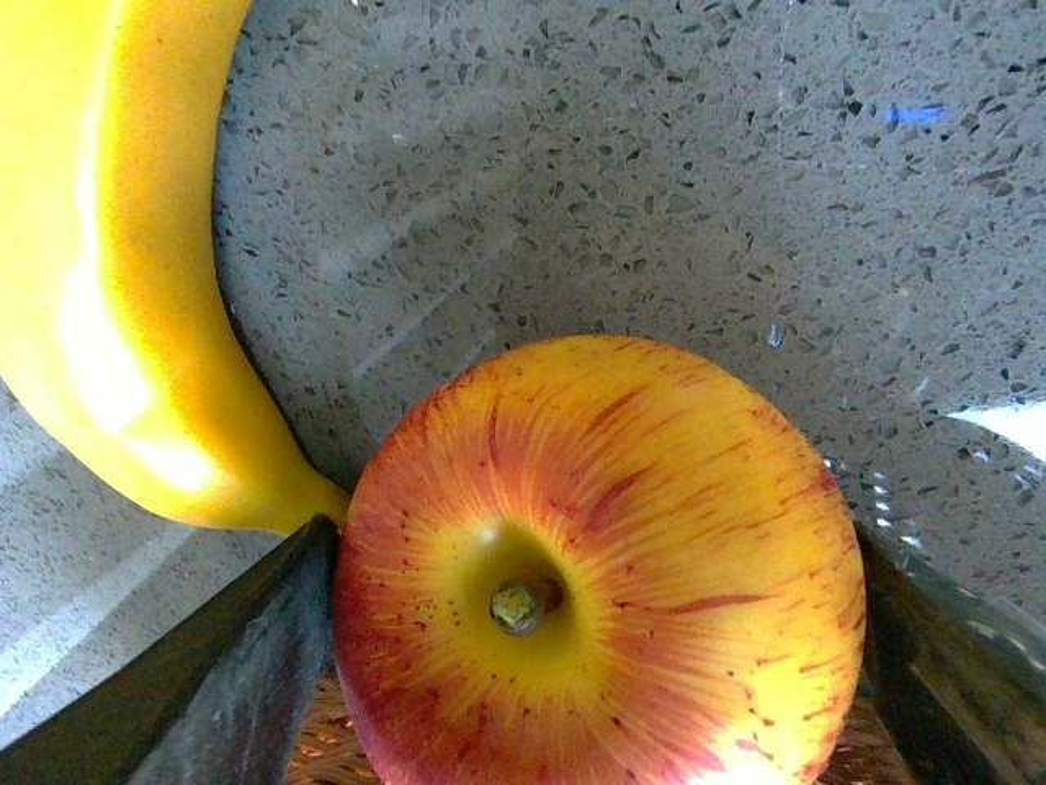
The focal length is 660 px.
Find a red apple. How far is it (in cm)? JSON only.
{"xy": [600, 581], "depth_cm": 7.1}
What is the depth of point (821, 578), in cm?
7.0
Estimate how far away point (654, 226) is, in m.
0.11
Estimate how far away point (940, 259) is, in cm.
10.0
